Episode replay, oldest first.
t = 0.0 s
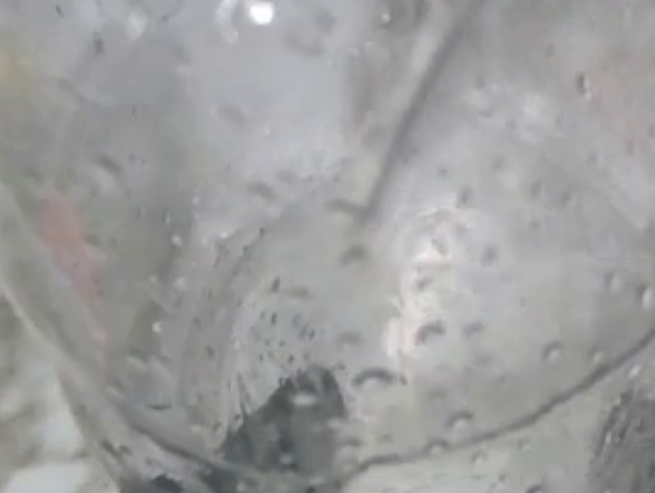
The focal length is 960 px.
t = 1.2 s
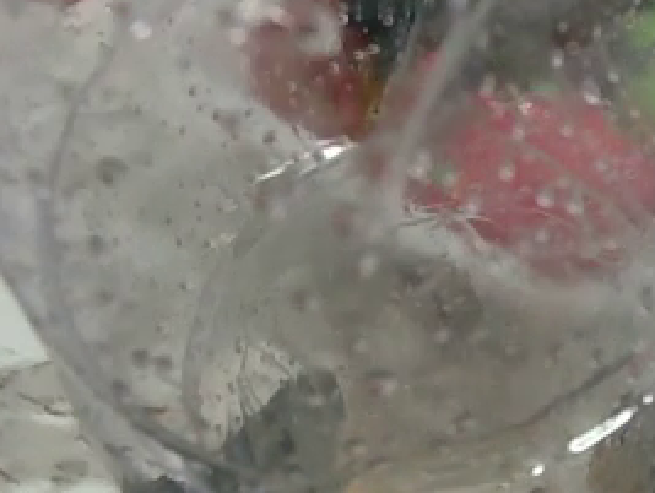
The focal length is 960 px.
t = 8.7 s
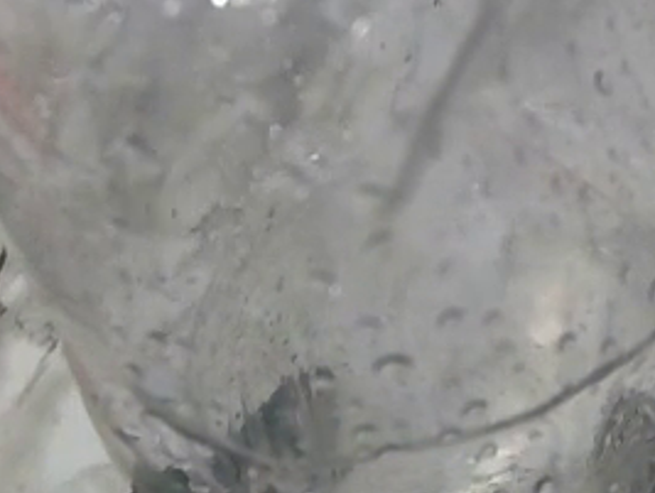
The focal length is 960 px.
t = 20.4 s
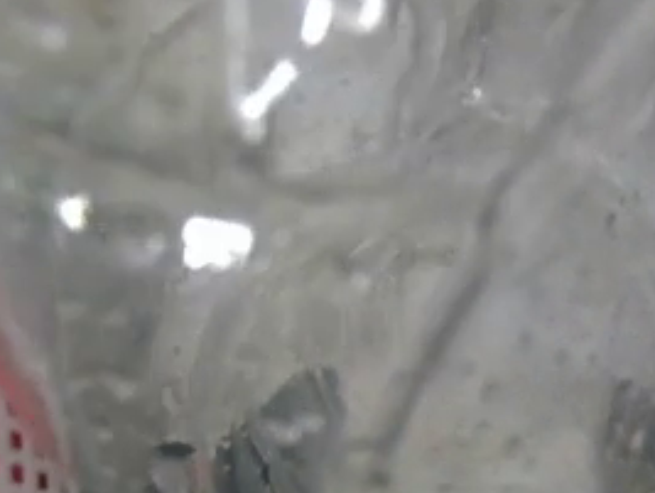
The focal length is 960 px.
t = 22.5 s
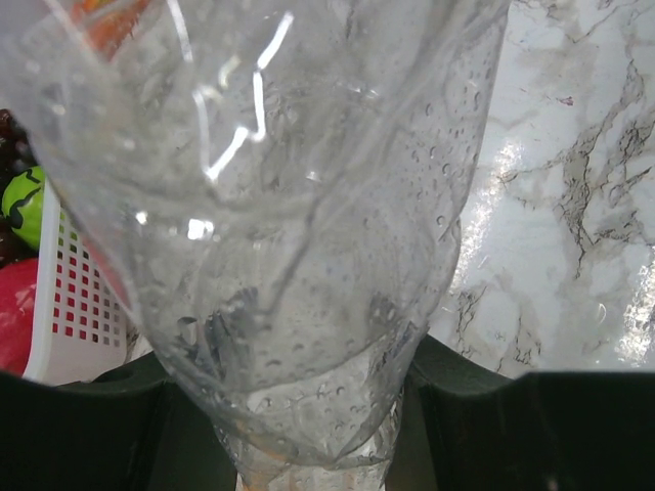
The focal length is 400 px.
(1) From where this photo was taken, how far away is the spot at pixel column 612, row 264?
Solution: around 24.0 cm
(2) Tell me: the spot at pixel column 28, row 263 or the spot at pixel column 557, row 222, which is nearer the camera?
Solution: the spot at pixel column 557, row 222
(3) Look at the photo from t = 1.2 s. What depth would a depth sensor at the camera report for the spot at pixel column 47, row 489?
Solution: around 44.0 cm
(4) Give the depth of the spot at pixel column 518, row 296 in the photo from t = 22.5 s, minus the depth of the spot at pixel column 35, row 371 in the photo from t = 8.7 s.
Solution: -5.0 cm
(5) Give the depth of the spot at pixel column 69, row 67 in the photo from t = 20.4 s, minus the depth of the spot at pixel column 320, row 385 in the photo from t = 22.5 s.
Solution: 33.0 cm
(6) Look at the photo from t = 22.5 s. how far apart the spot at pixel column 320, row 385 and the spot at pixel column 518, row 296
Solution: around 21.9 cm
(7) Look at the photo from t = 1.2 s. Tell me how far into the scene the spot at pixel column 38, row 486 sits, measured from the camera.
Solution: around 44.2 cm
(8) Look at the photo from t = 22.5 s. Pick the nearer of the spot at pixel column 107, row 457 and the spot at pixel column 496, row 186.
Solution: the spot at pixel column 107, row 457
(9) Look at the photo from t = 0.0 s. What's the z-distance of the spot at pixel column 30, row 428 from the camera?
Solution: around 35.5 cm
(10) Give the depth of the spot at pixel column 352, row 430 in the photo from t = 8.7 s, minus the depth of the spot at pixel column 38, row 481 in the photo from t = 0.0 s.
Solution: -27.8 cm
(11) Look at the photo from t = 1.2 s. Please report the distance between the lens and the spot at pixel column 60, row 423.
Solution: around 46.2 cm
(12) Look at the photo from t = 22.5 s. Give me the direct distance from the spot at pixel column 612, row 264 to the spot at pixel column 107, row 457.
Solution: around 27.4 cm
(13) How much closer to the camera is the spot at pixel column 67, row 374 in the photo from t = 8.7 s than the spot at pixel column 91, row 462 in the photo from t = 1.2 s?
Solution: 14.7 cm
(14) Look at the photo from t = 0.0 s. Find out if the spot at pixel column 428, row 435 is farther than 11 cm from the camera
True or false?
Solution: false
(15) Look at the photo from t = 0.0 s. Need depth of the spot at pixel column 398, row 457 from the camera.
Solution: around 5.4 cm
